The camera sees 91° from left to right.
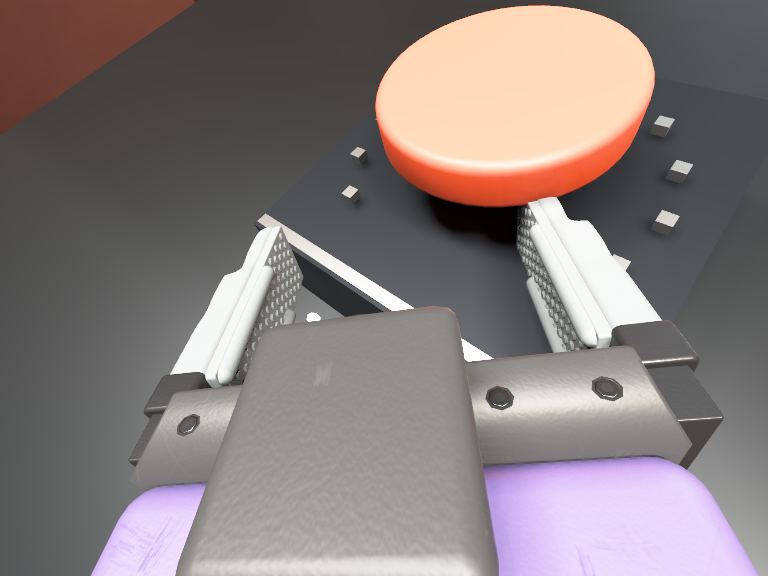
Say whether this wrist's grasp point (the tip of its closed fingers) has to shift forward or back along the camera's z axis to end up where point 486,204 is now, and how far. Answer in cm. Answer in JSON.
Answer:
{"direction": "back", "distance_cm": 2.3}

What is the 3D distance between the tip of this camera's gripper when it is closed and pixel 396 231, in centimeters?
2.0

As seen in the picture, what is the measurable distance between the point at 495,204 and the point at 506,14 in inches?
3.65

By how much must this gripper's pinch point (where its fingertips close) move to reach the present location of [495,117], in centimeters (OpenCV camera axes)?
(3.2, -3.7, -2.6)

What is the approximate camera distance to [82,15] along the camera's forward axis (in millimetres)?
1729

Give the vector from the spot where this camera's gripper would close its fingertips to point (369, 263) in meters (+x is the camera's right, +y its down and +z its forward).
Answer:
(-0.013, 0.011, 0.014)

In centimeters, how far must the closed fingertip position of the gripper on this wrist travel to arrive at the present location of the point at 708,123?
14.9

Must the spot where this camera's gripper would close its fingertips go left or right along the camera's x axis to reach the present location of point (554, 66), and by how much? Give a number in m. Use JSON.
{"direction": "right", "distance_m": 0.055}

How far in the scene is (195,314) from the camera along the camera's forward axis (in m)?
0.261

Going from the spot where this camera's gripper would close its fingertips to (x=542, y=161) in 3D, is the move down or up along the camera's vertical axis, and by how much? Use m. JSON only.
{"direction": "up", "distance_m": 0.017}

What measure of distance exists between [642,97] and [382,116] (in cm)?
8.7

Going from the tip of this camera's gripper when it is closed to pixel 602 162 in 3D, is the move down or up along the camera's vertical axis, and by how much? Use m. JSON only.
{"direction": "up", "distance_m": 0.019}

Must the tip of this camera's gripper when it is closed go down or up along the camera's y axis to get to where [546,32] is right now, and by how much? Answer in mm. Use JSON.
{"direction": "up", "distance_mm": 79}

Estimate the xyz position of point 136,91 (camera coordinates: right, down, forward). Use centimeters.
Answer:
(-29.8, -23.6, 45.4)

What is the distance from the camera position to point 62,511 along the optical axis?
0.211 m

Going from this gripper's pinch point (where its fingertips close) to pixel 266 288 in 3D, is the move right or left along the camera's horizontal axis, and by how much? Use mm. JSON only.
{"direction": "left", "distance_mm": 47}

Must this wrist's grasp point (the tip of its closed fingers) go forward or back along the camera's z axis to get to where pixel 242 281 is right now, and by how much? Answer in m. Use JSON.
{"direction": "back", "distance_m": 0.029}

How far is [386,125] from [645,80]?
87 mm

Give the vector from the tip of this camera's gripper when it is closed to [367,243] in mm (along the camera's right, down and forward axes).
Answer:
(-14, 1, 20)

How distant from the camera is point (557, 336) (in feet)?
0.372
